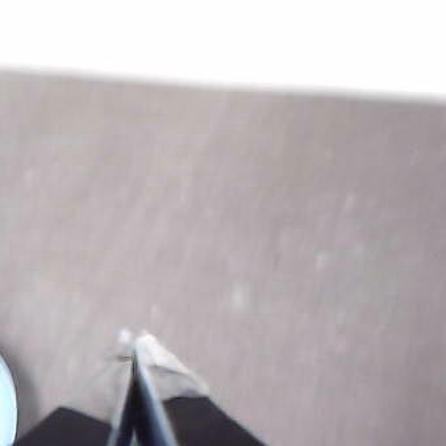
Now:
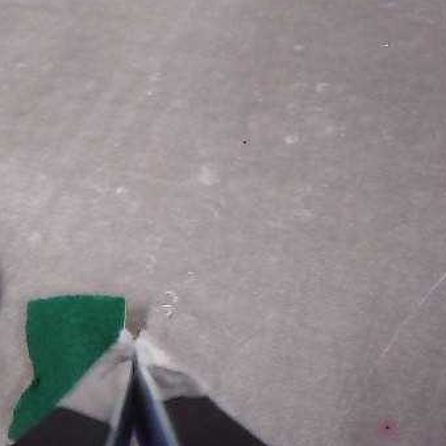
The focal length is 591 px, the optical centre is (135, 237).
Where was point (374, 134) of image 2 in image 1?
[406, 255]
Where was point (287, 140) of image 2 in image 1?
[319, 258]
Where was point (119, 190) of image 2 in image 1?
[153, 309]
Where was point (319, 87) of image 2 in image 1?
[349, 200]
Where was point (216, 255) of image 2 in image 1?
[252, 387]
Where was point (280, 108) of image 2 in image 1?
[312, 222]
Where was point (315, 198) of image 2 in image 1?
[349, 325]
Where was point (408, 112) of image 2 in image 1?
[439, 230]
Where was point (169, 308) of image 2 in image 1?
hidden
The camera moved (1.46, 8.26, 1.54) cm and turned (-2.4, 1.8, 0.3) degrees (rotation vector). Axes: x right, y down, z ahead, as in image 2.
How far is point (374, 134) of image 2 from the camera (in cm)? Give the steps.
Same point in image 1: (406, 255)
Lens distortion: small
With the camera's turn undone = (406, 255) rotated by (2.4, -1.8, -0.3) degrees = (384, 229)
Parallax in y = 229 - 134 = 95 px
Pixels from centre = 229 - 237 = -8 px
Depth = (focal length * move down - pixels from centre * move ahead) / parallax = (591 * 8.26 - (-8) * 1.54) / 95 = (4881.66 - (-12.32)) / 95 = 4893.98 / 95 = 51.5 cm
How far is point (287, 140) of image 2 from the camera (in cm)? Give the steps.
Same point in image 1: (319, 258)
Lens distortion: small
With the camera's turn undone = (319, 258) rotated by (2.4, -1.8, -0.3) degrees = (299, 232)
Parallax in y = 232 - 140 = 92 px
Pixels from centre = 232 - 237 = -5 px
Depth = (focal length * move down - pixels from centre * move ahead) / parallax = (591 * 8.26 - (-5) * 1.54) / 92 = (4881.66 - (-7.7)) / 92 = 4889.36 / 92 = 53.1 cm
